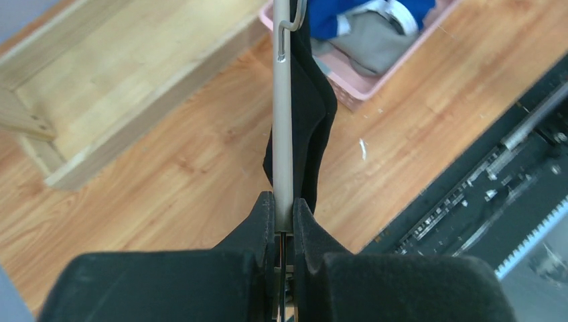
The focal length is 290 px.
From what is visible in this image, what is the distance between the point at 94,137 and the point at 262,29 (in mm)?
338

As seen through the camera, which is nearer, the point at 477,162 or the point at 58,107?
the point at 477,162

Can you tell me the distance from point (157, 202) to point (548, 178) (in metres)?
0.616

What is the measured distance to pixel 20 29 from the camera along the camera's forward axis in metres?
0.537

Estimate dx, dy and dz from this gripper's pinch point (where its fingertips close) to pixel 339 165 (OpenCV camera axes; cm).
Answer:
(8.1, -1.6, 31.5)

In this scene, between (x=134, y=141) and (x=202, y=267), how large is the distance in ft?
1.699

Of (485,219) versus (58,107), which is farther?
(58,107)

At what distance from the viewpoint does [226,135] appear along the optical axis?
48.1 cm

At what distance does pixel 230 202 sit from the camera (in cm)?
46.0

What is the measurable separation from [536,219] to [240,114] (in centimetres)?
48.7

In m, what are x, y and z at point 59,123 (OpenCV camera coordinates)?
(-0.394, -0.070, 0.491)

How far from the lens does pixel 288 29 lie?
0.158 metres

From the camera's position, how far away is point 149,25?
1.706 ft

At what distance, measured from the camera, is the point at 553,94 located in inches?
18.58

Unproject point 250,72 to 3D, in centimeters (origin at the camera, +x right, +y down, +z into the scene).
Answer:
(-6.8, -15.9, 50.1)

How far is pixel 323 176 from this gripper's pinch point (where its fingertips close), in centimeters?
31.7

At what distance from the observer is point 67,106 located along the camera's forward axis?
497 millimetres

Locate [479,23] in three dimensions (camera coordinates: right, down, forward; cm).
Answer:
(33.3, -24.6, 50.0)

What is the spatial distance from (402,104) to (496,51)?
191 millimetres

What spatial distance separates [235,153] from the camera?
1.558 ft

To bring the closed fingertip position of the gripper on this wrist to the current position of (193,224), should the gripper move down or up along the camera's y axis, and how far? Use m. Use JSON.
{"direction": "down", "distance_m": 0.077}

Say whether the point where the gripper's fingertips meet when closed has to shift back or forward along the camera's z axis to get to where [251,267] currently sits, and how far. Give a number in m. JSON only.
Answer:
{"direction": "back", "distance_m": 0.107}

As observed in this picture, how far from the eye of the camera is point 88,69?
50.8cm

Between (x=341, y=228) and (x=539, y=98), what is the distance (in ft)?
1.300

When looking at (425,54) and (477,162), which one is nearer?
(477,162)
